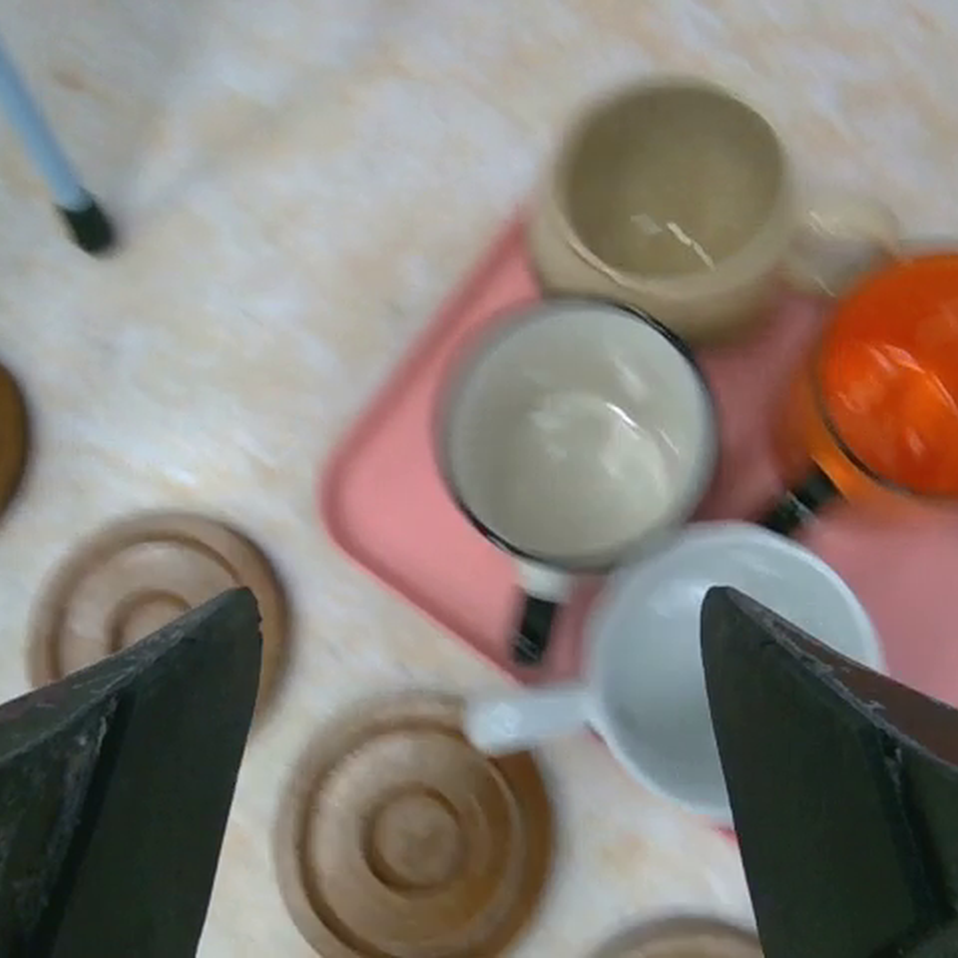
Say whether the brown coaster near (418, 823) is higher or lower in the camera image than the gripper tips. lower
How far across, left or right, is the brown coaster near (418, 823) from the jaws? 1.2 inches left
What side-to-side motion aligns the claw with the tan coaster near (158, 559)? 5.6 inches left
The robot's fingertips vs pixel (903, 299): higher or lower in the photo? lower
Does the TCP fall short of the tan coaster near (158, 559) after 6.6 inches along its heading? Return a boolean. false
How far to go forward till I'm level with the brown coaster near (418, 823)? around 1.4 inches
